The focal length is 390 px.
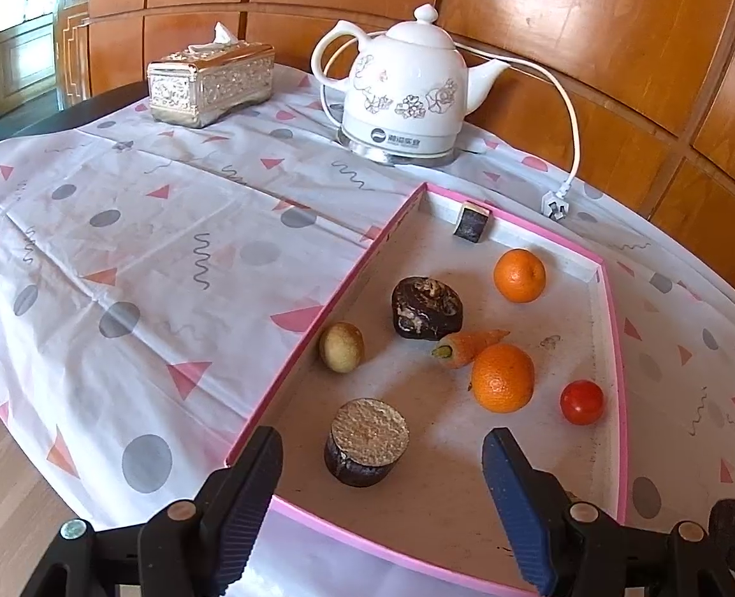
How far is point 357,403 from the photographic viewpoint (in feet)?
0.570

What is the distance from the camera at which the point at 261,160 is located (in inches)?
15.64

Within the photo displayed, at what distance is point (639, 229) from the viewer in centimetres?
44.3

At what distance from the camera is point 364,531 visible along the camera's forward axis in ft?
0.505

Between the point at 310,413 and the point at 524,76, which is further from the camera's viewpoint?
the point at 524,76

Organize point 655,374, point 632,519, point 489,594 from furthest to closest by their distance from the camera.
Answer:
1. point 655,374
2. point 632,519
3. point 489,594

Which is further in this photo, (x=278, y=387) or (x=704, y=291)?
(x=704, y=291)

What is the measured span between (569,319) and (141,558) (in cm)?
31.2

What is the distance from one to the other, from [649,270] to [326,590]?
439 mm

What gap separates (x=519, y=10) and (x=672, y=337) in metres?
0.447

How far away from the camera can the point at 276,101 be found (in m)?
0.546

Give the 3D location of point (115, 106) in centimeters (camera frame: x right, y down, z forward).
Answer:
(-44.0, -34.6, 52.2)

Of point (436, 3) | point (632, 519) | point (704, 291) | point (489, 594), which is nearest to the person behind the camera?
point (489, 594)

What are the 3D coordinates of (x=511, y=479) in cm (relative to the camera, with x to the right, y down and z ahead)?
(3.6, 4.5, 8.6)

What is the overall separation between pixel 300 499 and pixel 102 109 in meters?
0.701

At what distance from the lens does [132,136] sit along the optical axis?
0.430m

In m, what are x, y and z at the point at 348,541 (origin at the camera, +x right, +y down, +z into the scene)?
(-0.008, 0.097, 0.135)

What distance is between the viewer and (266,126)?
47.0 centimetres

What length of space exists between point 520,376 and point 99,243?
0.324 m

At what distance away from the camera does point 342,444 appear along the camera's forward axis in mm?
156

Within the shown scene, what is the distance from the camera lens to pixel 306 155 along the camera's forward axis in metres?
0.420

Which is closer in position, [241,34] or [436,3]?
[436,3]

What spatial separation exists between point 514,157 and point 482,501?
0.452 metres
